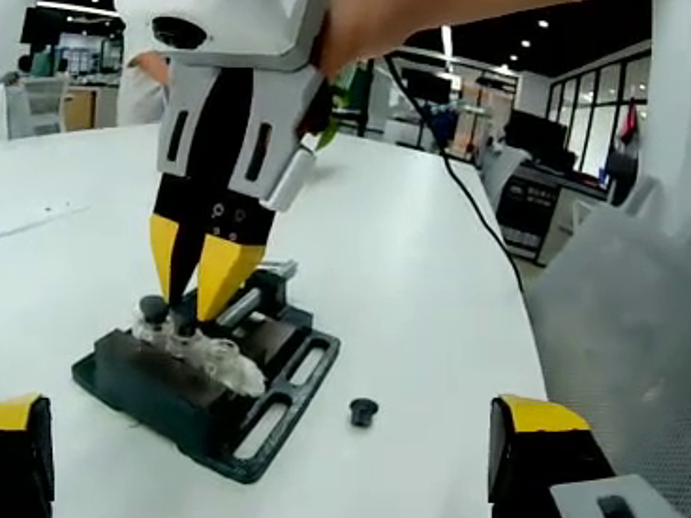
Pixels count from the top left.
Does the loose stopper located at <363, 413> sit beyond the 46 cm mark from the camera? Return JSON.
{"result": false}
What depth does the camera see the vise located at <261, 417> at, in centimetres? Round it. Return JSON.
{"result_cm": 23}
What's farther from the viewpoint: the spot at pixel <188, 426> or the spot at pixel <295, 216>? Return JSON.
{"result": "spot at pixel <295, 216>"}
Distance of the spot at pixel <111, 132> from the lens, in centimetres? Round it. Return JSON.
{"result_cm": 107}
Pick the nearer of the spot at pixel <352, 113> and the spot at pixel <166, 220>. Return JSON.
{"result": "spot at pixel <166, 220>"}
